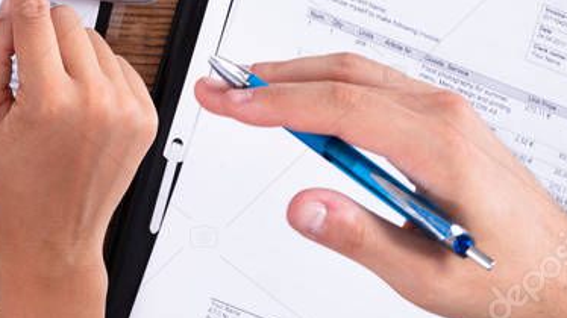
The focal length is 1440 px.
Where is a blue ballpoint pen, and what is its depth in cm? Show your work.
Position in the image: (370, 176)
Opposite edges: (209, 58), (491, 265)
Size in pixels = sqrt((491 - 209)^2 + (265 - 58)^2) = 350 px
True size ≈ 14.4 cm
Distance from the camera = focal length * true size / size in pixels = 1440 * 14.4 / 350 = 59.2 cm
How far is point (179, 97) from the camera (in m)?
0.70
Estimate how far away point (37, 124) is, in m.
0.62
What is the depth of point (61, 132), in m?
0.61
